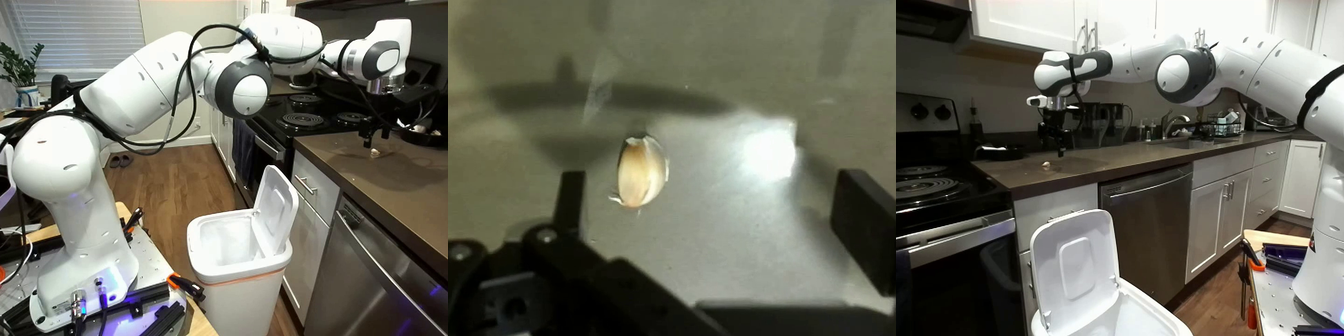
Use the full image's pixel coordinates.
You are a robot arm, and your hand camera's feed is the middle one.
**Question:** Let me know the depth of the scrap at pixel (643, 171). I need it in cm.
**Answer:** 21 cm

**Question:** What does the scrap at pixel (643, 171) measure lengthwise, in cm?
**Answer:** 3 cm

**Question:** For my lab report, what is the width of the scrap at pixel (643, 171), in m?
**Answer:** 0.02 m

